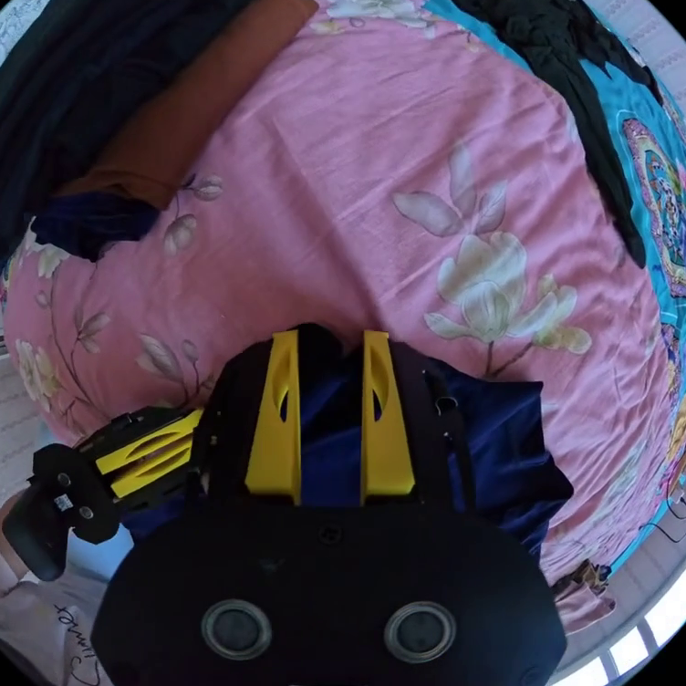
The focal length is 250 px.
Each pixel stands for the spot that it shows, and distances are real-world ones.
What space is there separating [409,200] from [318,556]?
203 millimetres

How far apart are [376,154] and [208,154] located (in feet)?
0.462

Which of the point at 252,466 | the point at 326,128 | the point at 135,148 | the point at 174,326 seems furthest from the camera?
the point at 174,326

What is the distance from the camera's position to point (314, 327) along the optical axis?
18.7 cm

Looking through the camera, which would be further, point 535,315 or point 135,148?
point 535,315

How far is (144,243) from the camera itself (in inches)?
7.18

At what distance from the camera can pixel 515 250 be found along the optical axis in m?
0.175

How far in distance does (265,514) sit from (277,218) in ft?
0.603

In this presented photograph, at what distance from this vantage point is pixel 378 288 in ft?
0.593

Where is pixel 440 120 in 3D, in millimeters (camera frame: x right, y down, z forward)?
(84, -184, 156)

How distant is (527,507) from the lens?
0.715 feet

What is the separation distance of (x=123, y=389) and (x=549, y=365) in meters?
0.414

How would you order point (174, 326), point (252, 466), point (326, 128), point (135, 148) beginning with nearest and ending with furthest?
point (252, 466)
point (135, 148)
point (326, 128)
point (174, 326)

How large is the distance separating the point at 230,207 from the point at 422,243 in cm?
15.1

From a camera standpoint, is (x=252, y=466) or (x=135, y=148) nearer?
(x=252, y=466)

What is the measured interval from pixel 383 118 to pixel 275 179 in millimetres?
103

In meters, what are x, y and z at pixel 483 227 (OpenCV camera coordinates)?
(0.112, -0.089, 0.172)

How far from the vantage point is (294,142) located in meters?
0.159

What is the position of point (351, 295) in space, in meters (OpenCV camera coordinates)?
(0.006, -0.035, 0.183)

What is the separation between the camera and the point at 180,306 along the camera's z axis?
0.625 feet

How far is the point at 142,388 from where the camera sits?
0.665 ft

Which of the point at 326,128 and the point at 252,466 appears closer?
the point at 252,466

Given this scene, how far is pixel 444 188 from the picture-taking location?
16.7cm
